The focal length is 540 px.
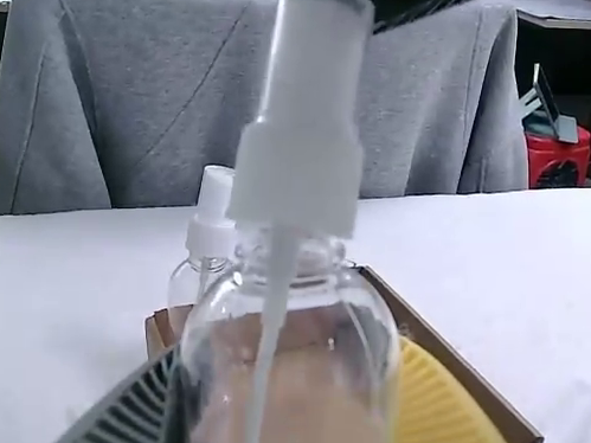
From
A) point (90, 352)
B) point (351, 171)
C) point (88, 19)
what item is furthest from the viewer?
point (88, 19)

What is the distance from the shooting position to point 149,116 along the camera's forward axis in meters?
0.50

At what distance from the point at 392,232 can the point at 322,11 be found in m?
0.38

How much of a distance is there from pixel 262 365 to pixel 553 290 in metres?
0.38

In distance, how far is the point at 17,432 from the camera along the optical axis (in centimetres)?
27.8

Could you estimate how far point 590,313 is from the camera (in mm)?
400

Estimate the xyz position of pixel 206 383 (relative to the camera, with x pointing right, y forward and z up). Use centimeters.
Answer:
(-1.6, 9.3, -2.8)

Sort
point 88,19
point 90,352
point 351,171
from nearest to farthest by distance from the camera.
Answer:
point 351,171, point 90,352, point 88,19

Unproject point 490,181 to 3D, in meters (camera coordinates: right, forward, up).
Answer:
(0.208, 0.594, 0.042)

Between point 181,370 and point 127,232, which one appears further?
point 127,232

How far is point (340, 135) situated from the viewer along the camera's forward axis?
0.269 ft

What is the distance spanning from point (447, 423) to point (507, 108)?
53.0 centimetres

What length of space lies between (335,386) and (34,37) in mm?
465

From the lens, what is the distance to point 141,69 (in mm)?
479

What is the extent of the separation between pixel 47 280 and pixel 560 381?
0.34 m

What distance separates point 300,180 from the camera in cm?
8.2

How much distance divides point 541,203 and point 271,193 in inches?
19.53

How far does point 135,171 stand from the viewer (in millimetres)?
524

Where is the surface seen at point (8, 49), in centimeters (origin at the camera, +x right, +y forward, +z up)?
(-25.1, 46.1, 15.1)

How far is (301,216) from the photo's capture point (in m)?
0.08

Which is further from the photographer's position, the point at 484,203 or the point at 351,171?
the point at 484,203

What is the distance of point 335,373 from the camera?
89 millimetres

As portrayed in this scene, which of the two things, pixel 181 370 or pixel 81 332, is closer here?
pixel 181 370
